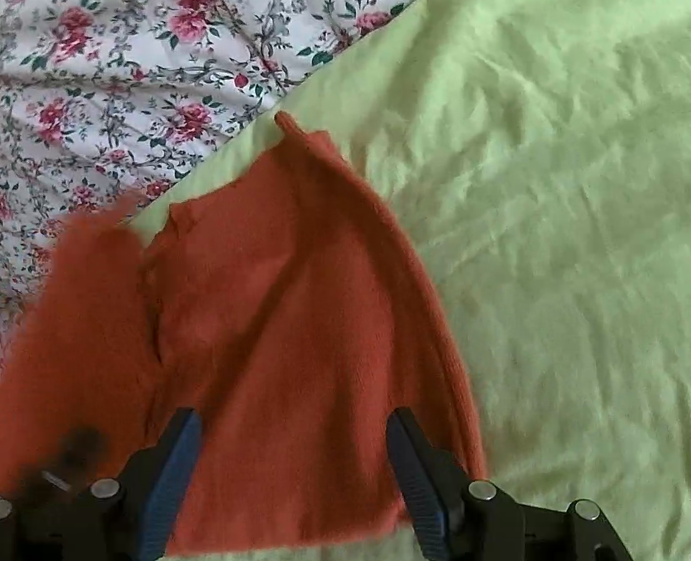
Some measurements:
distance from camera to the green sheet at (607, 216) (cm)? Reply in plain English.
14.6 cm or so.
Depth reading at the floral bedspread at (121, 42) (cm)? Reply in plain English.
21.7 cm, roughly.
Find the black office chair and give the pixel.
I can't answer that: there isn't a black office chair in the photo.
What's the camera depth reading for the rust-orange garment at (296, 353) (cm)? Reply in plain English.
Close to 21.6 cm.
